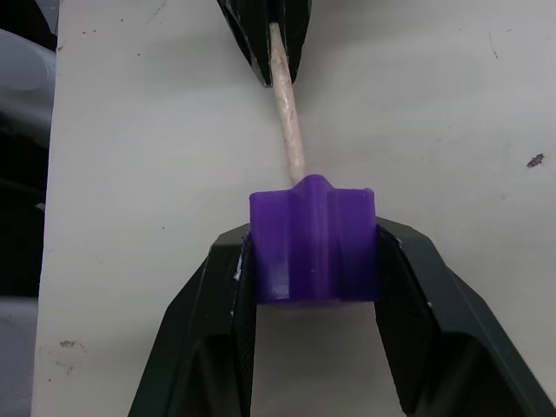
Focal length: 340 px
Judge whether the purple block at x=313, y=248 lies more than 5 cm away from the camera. Yes
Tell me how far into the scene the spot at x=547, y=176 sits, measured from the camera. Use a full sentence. The spot at x=547, y=176 is at a depth of 10.6 cm.
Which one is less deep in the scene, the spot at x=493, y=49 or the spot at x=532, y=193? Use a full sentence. Between the spot at x=493, y=49 and the spot at x=532, y=193, the lens is nearest to the spot at x=532, y=193.
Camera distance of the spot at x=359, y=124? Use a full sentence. From where the picture was taken, the spot at x=359, y=124 is about 11.4 cm away.
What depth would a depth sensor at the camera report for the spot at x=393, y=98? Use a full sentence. Looking through the camera, the spot at x=393, y=98 is about 11.8 cm away.
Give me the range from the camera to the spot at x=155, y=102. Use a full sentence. In this image, the depth of the spot at x=155, y=102 is roughly 12.1 cm.
